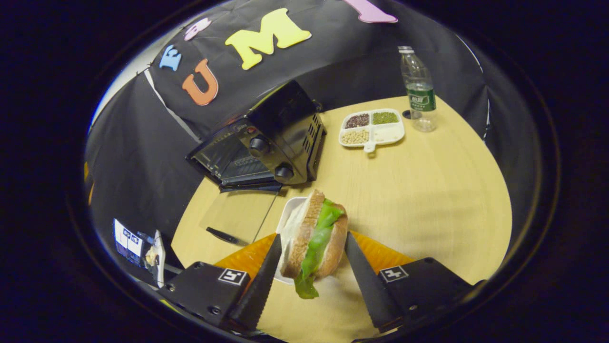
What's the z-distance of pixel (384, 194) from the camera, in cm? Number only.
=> 23
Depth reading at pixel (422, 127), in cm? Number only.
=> 25
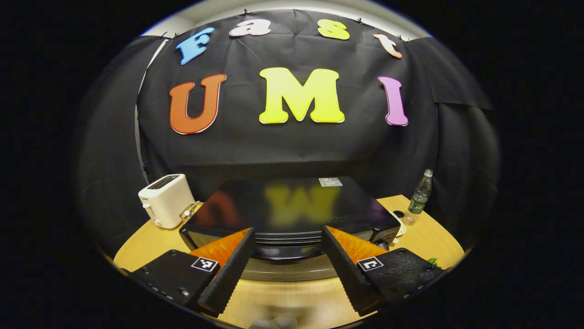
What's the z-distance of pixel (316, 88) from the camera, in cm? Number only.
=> 47
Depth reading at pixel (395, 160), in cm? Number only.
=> 55
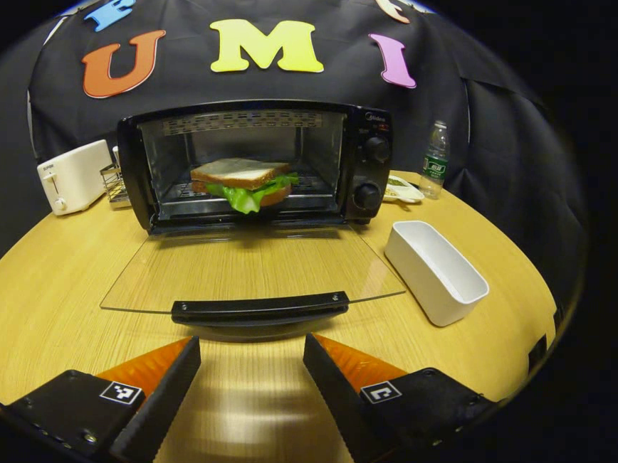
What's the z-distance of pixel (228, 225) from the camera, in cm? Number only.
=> 27
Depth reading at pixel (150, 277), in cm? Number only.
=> 20
